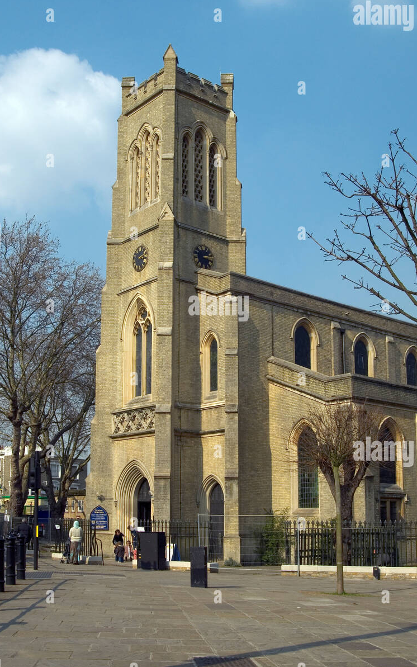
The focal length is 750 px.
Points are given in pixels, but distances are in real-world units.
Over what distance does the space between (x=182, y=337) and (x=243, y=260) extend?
5.77m

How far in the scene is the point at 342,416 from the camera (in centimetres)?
2452

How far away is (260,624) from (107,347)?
25092 millimetres

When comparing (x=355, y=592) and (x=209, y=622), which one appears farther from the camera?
(x=355, y=592)

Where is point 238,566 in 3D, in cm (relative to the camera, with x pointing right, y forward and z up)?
(111, 2717, -845)

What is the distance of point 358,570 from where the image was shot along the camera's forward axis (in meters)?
21.5

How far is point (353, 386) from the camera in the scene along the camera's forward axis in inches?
1068

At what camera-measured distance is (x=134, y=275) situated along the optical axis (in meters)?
34.8

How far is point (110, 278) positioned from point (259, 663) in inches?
1149

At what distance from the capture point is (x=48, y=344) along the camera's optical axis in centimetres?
3570

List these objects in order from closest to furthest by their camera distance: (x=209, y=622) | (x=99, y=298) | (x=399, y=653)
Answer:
(x=399, y=653), (x=209, y=622), (x=99, y=298)

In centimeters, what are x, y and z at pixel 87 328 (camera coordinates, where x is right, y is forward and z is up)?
(-616, 3815, 26)

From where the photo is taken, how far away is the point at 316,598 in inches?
591

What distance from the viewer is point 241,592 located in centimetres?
1620

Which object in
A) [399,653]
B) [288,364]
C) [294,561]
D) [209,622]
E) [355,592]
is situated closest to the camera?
[399,653]

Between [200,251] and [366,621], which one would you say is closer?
[366,621]

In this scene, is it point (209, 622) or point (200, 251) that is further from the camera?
point (200, 251)

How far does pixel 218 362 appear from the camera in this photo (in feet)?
103

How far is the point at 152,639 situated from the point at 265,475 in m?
21.1

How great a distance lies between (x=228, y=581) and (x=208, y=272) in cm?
1564

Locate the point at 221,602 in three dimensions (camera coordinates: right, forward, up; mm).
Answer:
(233, 13816, -4980)

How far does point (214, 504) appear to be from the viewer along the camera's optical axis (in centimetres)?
3069

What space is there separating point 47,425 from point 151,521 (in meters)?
14.3
